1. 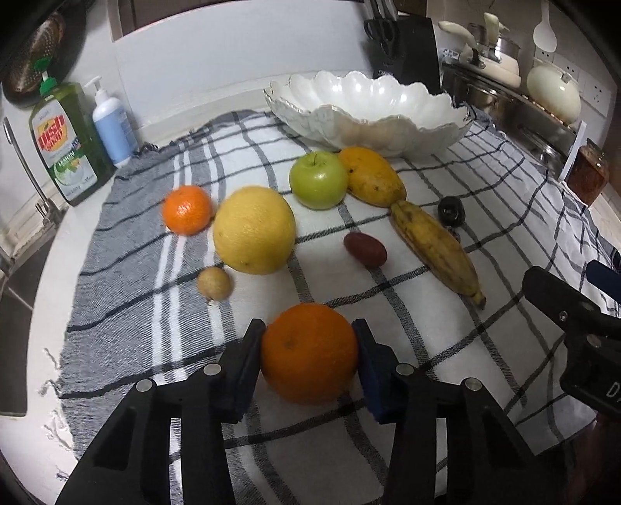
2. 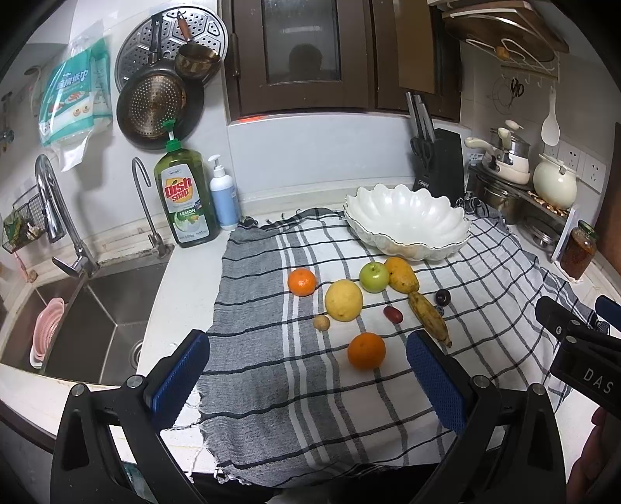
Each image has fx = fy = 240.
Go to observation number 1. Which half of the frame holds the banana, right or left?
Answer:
right
